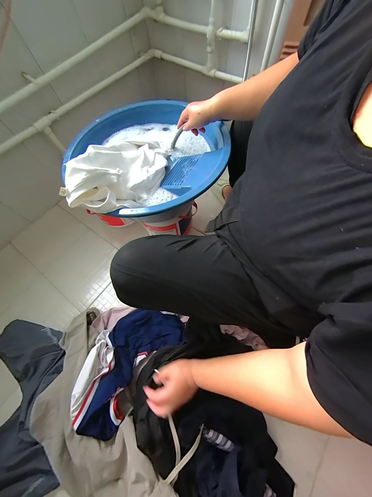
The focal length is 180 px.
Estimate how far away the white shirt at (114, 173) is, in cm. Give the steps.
Opposite edges: (64, 176), (164, 176)
Real size: about 27.4 cm
Size in pixels = 164 - 64 = 100 px
Depth = focal length * real size / size in pixels = 180 * 27.4 / 100 = 49.3 cm
